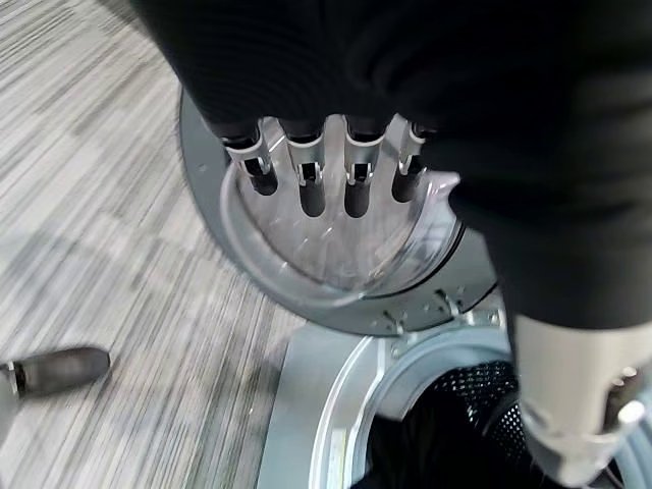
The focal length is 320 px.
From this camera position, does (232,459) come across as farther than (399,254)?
Yes

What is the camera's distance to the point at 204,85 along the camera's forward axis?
0.078 metres

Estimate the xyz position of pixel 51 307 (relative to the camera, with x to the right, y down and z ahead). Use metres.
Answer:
(-0.424, 0.066, 0.480)

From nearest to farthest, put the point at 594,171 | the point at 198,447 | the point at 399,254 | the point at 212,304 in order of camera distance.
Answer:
1. the point at 594,171
2. the point at 399,254
3. the point at 198,447
4. the point at 212,304

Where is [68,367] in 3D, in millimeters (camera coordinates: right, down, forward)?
(-356, 140, 429)

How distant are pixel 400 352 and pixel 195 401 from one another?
37.2cm

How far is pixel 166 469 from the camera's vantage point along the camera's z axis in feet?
1.624

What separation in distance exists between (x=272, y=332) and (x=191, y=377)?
0.627ft

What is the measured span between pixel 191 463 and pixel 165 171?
1.916ft

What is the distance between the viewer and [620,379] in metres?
0.059

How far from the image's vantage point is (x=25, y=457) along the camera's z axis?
40.3cm

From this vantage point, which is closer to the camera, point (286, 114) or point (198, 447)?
point (286, 114)

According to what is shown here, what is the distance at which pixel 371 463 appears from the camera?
0.411 meters

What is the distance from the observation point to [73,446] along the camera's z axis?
0.437 metres

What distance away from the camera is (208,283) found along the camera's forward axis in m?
0.660

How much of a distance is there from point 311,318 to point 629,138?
1.404ft

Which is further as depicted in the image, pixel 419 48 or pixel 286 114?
pixel 286 114

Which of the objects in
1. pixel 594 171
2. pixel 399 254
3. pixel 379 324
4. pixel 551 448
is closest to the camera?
pixel 594 171

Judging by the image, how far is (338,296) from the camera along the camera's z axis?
417mm

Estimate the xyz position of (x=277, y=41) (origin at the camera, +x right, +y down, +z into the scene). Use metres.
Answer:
(-0.011, -0.045, 0.064)

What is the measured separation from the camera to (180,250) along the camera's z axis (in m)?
0.654

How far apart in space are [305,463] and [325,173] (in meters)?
0.400

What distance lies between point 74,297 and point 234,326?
26.9 centimetres
